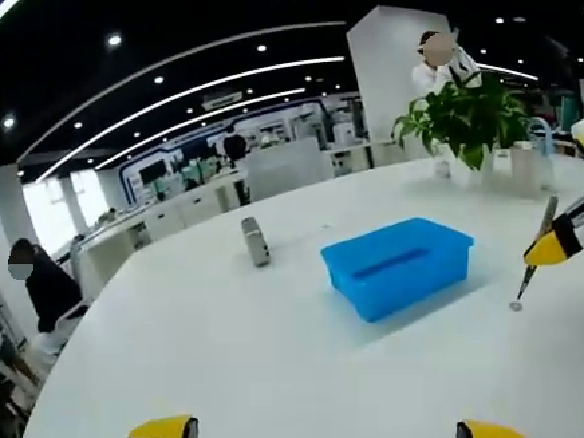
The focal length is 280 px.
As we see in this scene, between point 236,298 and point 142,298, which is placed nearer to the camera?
point 236,298

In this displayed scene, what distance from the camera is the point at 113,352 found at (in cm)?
37.3

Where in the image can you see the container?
[402, 273]

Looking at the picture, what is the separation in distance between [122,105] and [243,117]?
2.370m

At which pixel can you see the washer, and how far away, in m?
(515, 306), 0.232 m

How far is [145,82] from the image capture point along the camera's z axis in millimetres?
3500

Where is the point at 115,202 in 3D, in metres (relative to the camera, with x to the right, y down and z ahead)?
(-3.698, -0.551, 5.140)

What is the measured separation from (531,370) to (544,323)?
7.1 centimetres

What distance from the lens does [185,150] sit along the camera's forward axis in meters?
5.251

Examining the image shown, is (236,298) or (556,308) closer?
(556,308)

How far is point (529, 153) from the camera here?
1.635 feet

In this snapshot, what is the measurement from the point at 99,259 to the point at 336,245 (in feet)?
10.283

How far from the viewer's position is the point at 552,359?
148 mm

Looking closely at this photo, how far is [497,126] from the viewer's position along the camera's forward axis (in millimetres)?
568

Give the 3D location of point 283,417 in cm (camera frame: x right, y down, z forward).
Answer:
(-1.2, 16.6, 19.8)

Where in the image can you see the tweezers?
(527, 279)

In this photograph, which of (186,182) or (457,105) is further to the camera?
(186,182)

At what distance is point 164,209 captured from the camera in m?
2.490

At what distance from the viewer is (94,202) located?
4719mm

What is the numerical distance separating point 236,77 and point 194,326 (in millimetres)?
4882
